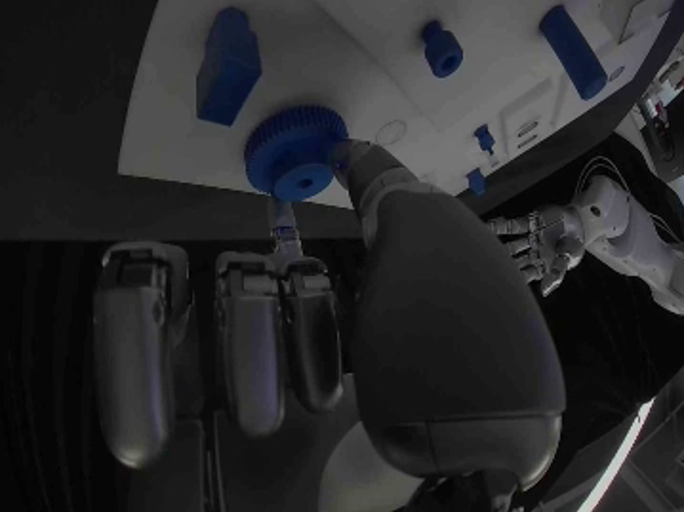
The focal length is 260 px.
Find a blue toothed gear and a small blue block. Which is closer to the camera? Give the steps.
Blue toothed gear: pixel (288, 153), depth: about 12.7 cm
Small blue block: pixel (231, 65), depth: about 6.0 cm
Compare the depths: 6.0 < 12.7
Closer: small blue block
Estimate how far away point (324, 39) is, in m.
0.092
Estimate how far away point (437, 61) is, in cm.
8.0
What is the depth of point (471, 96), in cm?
12.9
